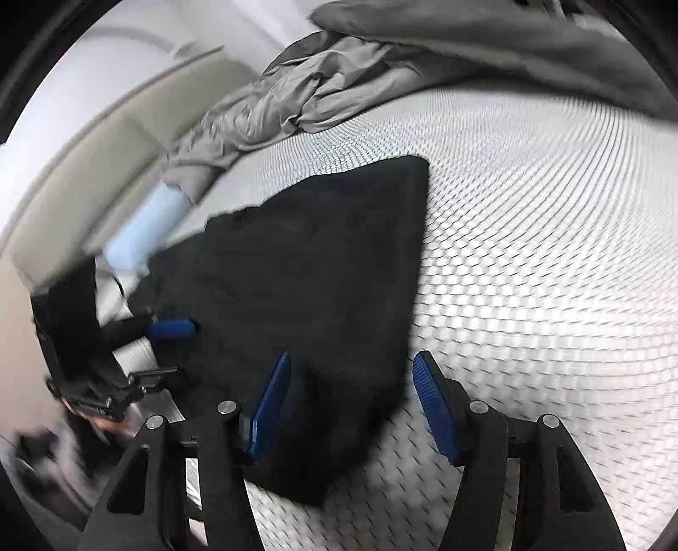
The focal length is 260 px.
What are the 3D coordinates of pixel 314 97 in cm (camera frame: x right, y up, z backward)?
(-8.0, 46.8, -51.5)

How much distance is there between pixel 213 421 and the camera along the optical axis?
65mm

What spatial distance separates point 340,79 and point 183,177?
24.52 inches

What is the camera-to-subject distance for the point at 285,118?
1.975 feet

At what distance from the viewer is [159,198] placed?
0.723 metres

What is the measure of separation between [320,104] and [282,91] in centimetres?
13.0

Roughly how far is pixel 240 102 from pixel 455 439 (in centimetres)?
103.5

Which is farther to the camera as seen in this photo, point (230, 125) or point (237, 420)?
point (230, 125)

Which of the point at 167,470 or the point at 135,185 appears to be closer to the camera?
the point at 167,470

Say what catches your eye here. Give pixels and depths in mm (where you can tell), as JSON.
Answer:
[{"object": "beige headboard", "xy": [85, 161]}, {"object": "pants", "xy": [305, 271]}, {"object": "light blue pillow", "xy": [144, 229], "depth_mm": 680}]

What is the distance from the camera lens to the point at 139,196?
914 mm

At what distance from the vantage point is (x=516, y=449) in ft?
0.175

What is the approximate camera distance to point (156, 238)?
69.4 cm

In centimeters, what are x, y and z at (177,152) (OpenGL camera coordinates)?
(-66.5, 52.8, -76.1)

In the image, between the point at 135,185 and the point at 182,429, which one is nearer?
the point at 182,429

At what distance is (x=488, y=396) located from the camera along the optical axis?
0.103 meters

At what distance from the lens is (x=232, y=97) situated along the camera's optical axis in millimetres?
743

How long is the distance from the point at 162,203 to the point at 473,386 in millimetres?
995
